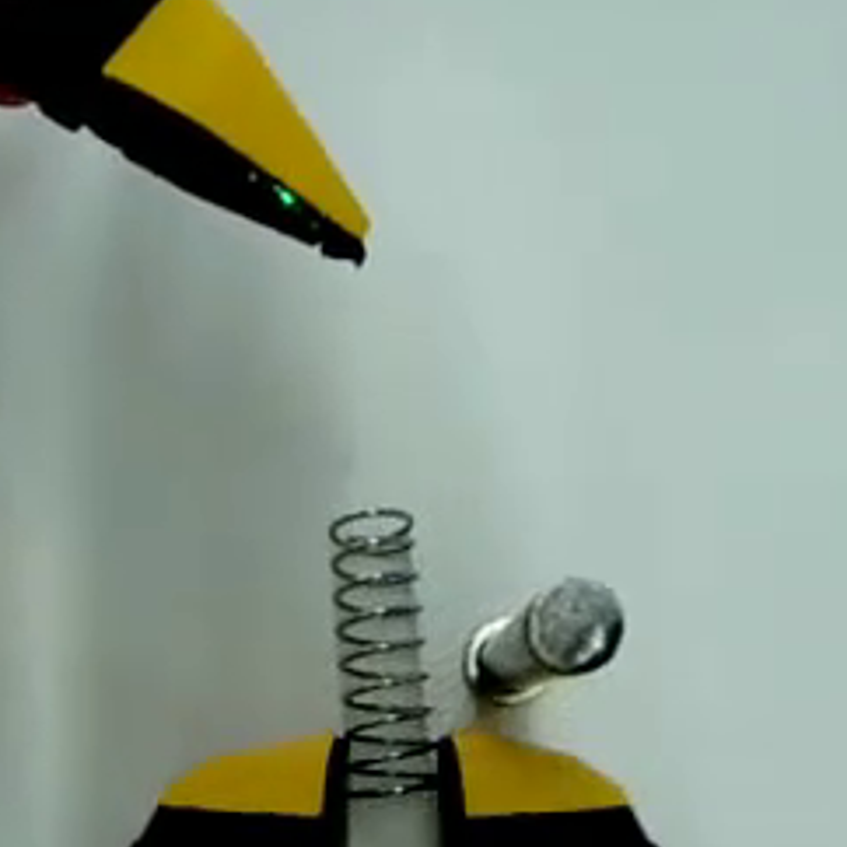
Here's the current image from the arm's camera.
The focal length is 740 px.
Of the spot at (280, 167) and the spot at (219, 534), the spot at (280, 167) is higher.
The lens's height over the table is 0.141 m.
